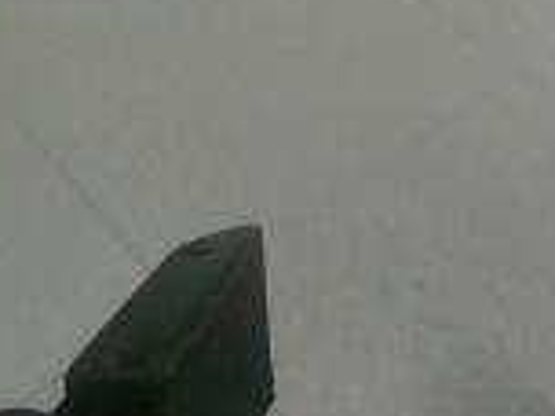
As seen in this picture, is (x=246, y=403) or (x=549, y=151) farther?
(x=549, y=151)

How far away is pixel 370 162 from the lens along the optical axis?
0.164 m

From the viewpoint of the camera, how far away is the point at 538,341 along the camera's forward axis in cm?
13.6

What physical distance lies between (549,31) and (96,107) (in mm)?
105

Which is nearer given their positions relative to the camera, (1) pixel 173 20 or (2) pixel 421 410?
(2) pixel 421 410

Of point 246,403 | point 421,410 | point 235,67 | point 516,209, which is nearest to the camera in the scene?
point 246,403

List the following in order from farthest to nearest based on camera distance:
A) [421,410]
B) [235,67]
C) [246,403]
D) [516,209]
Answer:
[235,67], [516,209], [421,410], [246,403]

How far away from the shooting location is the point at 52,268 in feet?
0.504

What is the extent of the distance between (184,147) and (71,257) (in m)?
0.032

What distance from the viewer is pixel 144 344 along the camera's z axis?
0.073 m

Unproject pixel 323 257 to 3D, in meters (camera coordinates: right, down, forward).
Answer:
(0.009, 0.009, 0.151)

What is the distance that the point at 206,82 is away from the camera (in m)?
0.181

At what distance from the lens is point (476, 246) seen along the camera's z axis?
149 millimetres

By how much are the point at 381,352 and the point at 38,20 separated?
0.114 meters

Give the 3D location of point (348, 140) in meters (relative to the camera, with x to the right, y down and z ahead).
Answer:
(0.015, -0.014, 0.168)

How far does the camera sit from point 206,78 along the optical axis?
0.181 meters

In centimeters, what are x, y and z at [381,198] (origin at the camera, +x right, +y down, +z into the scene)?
(2.1, -0.2, 15.8)

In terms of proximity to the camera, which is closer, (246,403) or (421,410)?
(246,403)

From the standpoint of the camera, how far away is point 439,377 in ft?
0.439

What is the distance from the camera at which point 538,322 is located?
13.8 cm

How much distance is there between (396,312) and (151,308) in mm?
71

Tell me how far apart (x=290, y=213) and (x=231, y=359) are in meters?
0.074

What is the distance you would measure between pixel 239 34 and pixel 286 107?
26mm
